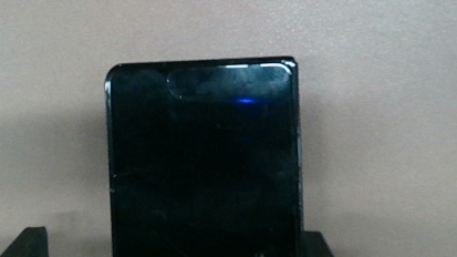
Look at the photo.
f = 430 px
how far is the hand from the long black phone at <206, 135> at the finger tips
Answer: Close to 4.6 centimetres.
